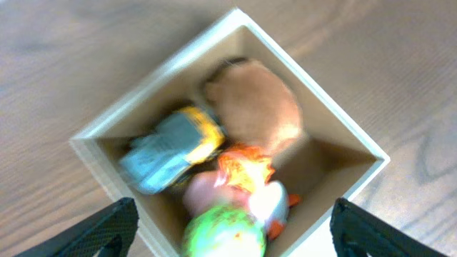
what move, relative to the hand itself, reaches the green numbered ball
Left: 0.5 centimetres, down: 8.3 centimetres and forward: 5.7 centimetres
